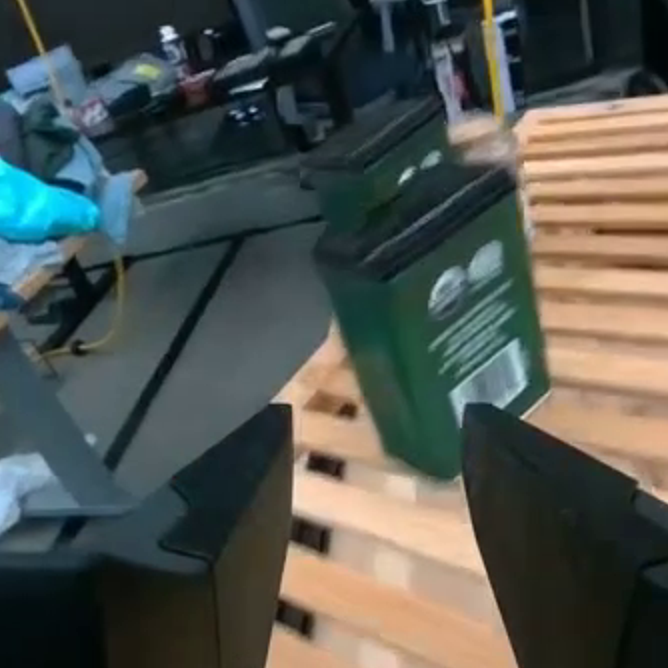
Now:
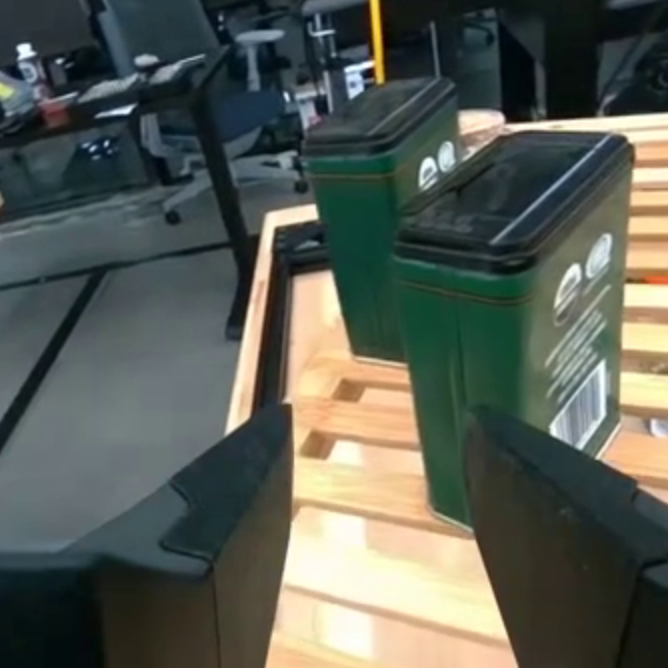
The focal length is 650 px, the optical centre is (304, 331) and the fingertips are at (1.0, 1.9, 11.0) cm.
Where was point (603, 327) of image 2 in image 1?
[509, 315]
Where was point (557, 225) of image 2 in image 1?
[419, 244]
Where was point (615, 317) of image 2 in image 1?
[525, 306]
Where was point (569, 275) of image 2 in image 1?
[444, 279]
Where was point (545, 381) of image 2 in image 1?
[434, 358]
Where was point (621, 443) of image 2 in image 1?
[554, 410]
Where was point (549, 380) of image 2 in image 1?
[440, 358]
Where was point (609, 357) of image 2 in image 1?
[522, 338]
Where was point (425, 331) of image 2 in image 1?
[351, 319]
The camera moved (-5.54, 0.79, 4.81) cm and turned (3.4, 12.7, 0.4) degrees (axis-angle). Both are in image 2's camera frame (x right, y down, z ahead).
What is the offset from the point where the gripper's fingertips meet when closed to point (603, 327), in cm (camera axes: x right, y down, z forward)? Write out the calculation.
In image 1: (509, 315)
Lens distortion: small
With the camera's turn undone = (509, 315) rotated by (-3.4, -12.7, -0.4) degrees = (359, 353)
Shift in x = 359 − 603 = -244 px
Pixels from centre = 359 − 304 = 55 px
Depth = (focal length × move right − pixels from centre × move ahead) / shift = (650 × (-5.54) − 55 × 4.81) / (-244) = (-3601 − 264.55) / (-244) = -3865.55 / (-244) = 15.8 cm
Right of the camera = (x − centre x) × depth / focal length = (603 − 304) × 15.8 / 650 = 7.3 cm
Down from the camera = (y − centre y) × depth / focal length = (327 − 331) × 15.8 / 650 = -0.1 cm
Offset = (right, down, depth) − fingertips = (7.3, -0.1, 15.8) − (1.0, 1.9, 11.0) = (6.3, -2.0, 4.8) cm
Between the fingers? no
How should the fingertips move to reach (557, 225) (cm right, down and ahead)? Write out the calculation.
In image 1: (419, 244)
Lens distortion: small
With the camera's turn undone = (419, 244) rotated by (-3.4, -12.7, -0.4) degrees = (273, 284)
Shift in x = 273 − 557 = -284 px
Pixels from centre = 273 − 304 = -31 px
Depth = (focal length × move right − pixels from centre × move ahead) / shift = (650 × (-5.54) − (-31) × 4.81) / (-284) = (-3601 − (-149.11)) / (-284) = -3451.89 / (-284) = 12.2 cm
Right of the camera = (x − centre x) × depth / focal length = (557 − 304) × 12.2 / 650 = 4.7 cm
Down from the camera = (y − centre y) × depth / focal length = (225 − 331) × 12.2 / 650 = -2.0 cm
Offset = (right, down, depth) − fingertips = (4.7, -2.0, 12.2) − (1.0, 1.9, 11.0) = (3.7, -3.9, 1.2) cm
Between the fingers? no
